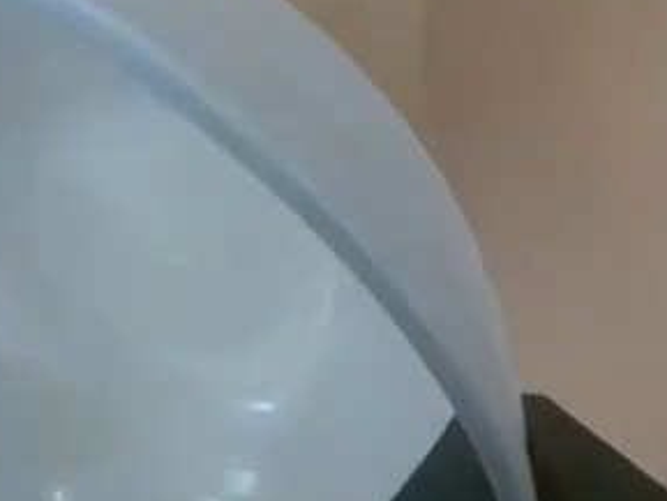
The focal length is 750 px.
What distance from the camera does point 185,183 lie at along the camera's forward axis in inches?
5.66

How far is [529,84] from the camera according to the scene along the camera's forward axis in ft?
0.502

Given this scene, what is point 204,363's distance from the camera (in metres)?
0.155

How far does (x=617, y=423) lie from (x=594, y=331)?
0.033 meters

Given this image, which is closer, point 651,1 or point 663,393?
point 651,1

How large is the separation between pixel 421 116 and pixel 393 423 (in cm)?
6.6

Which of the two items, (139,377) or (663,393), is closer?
(139,377)

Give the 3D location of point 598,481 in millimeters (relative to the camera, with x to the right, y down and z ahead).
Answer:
(27, 24, 72)

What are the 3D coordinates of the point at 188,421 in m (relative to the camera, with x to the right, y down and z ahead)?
(-0.029, 0.035, 0.157)

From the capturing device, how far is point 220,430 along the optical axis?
6.12 inches

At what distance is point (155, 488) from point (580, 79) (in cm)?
12.2

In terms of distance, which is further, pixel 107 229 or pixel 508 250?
pixel 508 250

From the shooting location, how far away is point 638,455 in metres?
0.198

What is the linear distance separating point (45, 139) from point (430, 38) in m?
0.074

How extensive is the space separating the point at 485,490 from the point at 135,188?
0.098 m

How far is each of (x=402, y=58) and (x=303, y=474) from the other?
0.281 ft

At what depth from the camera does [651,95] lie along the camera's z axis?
0.493ft

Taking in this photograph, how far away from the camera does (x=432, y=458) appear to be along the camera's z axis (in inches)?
3.15

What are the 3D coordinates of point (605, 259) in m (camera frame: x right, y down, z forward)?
(0.064, 0.002, 0.170)

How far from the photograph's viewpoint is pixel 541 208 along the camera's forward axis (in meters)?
0.166

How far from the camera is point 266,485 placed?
0.151m
